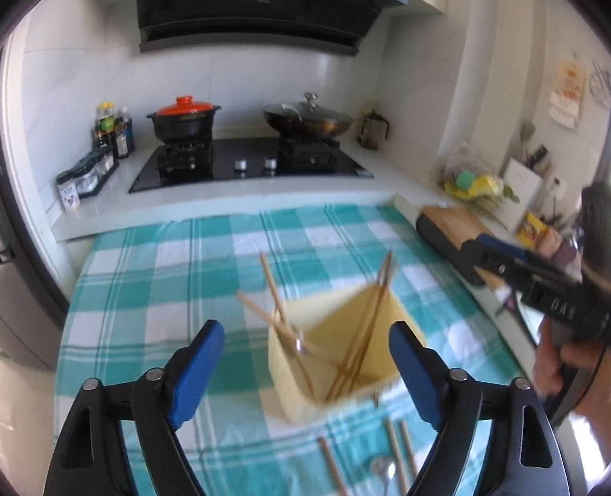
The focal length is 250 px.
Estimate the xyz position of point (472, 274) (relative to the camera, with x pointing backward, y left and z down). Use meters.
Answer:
(-0.472, -0.383, 0.058)

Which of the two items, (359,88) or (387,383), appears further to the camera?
(359,88)

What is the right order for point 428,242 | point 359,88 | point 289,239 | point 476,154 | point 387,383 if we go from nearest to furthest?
point 387,383, point 289,239, point 428,242, point 476,154, point 359,88

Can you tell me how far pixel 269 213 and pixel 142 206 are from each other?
326 millimetres

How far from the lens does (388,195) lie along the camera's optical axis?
2.370ft

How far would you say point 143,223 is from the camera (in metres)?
0.516

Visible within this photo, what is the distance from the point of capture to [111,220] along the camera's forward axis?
47.5cm

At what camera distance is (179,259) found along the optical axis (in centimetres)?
46.3

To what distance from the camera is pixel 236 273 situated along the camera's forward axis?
45.7 centimetres

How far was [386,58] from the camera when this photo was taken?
0.888 m

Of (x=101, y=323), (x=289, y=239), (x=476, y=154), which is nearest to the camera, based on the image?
(x=101, y=323)

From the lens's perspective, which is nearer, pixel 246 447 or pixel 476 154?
pixel 246 447

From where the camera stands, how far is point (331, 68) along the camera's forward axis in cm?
90.7

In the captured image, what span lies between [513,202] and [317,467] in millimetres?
977

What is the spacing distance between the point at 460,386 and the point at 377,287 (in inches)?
9.67

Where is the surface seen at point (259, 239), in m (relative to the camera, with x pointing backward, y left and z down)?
(-0.543, 0.103, -0.018)

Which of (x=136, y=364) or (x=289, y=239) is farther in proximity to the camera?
(x=289, y=239)

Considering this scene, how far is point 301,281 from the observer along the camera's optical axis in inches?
18.29

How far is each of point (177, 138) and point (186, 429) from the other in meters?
0.751

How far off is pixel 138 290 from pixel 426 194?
86.1 cm

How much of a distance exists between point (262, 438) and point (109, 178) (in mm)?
839

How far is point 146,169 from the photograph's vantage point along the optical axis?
0.650 metres

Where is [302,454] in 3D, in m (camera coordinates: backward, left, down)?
(-0.232, 0.004, 0.261)
